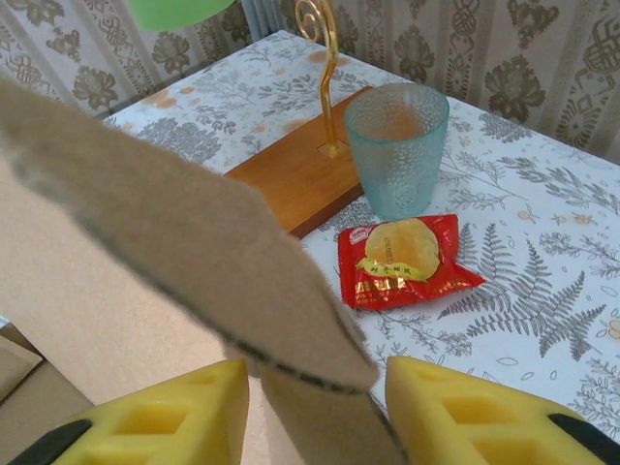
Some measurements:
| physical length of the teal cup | 11 cm. |
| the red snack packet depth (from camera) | 29 cm. |
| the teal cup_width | 7 cm. |
